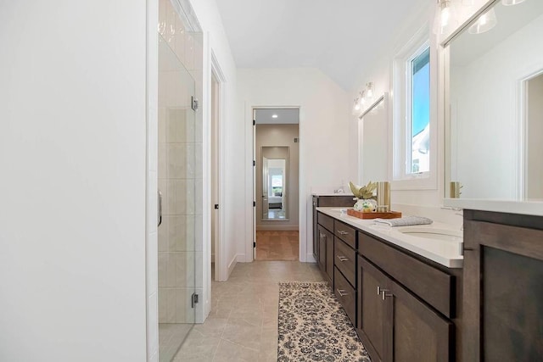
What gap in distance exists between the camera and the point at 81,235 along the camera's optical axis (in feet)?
2.40

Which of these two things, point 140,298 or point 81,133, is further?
point 140,298

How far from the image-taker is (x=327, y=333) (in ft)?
6.04

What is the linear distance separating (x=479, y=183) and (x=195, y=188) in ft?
5.82

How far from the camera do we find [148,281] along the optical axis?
1119 millimetres

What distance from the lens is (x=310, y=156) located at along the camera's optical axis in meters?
3.71

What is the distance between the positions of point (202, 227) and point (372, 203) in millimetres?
1413

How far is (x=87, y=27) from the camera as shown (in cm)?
75

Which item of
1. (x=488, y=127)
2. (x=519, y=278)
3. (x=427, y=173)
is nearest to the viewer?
(x=519, y=278)

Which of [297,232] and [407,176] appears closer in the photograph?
[407,176]

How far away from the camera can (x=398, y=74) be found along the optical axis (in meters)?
2.35

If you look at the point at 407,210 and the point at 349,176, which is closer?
the point at 407,210

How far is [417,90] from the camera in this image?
2.08 metres

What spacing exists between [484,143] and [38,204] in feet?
5.96

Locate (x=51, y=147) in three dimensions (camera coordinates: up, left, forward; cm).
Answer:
(8, 54, 64)

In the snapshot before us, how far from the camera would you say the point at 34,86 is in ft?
1.97

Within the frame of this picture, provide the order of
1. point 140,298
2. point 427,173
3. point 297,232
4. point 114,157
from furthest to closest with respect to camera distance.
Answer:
1. point 297,232
2. point 427,173
3. point 140,298
4. point 114,157

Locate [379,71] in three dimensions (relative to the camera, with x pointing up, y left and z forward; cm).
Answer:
(114, -112, 271)

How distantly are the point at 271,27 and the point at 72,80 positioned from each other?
2565 millimetres

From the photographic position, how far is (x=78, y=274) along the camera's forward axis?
73 cm

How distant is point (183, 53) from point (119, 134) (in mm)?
1164

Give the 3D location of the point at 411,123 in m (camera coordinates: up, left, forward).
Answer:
(0.48, -1.16, 2.17)

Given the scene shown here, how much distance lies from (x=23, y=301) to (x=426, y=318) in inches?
46.1
